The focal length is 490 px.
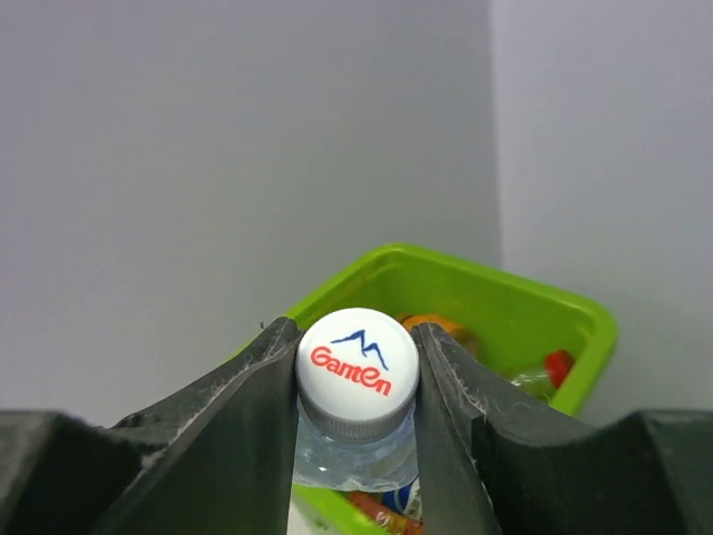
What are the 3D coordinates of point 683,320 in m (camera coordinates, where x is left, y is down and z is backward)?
(-0.363, 0.059, -0.524)

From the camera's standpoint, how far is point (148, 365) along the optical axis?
2.192 feet

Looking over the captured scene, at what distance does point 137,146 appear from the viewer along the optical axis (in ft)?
1.768

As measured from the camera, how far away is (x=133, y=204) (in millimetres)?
565

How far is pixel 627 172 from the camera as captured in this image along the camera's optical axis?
0.526 meters

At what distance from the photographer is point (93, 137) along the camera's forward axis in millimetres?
519

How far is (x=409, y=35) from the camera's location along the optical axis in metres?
0.595

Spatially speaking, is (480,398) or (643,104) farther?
(643,104)

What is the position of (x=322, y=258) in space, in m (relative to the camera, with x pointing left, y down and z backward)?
(0.048, -0.014, -0.692)

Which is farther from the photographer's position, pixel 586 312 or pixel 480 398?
pixel 586 312

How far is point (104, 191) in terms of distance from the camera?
21.50 inches

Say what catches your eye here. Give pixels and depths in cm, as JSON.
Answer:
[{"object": "bottle", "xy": [352, 451], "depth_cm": 12.4}]

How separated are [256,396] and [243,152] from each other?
542 millimetres

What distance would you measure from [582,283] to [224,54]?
0.545 m

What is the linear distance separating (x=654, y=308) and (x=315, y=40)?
50.6cm

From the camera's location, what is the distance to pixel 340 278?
0.566 metres

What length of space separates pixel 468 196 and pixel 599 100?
0.244 m

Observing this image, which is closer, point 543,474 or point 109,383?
point 543,474
